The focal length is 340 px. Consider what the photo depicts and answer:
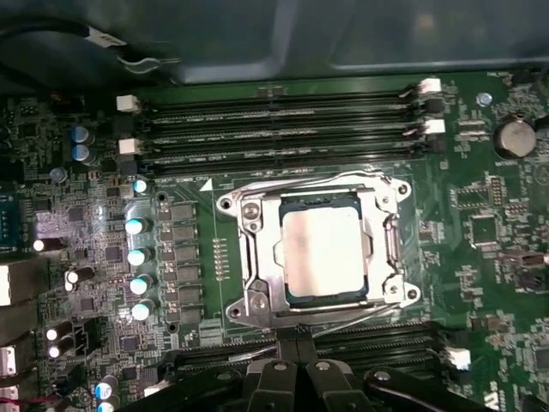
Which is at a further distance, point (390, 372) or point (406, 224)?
point (406, 224)

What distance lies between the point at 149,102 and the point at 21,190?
0.077 metres

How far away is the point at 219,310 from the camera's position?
0.173 meters

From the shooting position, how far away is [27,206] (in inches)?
6.58

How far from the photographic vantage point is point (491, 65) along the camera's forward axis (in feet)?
0.609

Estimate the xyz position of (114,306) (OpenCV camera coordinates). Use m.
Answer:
(-0.079, 0.049, 0.169)

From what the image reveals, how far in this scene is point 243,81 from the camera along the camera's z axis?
0.178 metres

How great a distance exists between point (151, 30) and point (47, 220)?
10.6 centimetres

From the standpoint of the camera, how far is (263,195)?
173mm

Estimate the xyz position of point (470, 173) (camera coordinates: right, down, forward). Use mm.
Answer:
(109, -20, 186)

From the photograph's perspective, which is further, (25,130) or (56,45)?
(25,130)

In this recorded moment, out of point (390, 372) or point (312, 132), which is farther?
point (312, 132)

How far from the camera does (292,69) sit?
17.2 cm

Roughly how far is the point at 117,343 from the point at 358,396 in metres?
0.130

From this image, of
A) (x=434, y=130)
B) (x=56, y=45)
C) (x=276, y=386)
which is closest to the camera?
(x=276, y=386)

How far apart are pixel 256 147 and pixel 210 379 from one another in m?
0.112

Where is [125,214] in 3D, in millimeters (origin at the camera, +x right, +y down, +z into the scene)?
(-74, 2, 171)

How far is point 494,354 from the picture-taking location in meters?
0.185

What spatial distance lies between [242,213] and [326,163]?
2.01 inches

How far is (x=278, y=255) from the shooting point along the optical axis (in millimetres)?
170

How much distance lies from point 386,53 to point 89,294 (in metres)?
0.188

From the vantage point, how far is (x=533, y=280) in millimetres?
182

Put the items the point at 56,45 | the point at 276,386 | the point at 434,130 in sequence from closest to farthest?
1. the point at 276,386
2. the point at 56,45
3. the point at 434,130
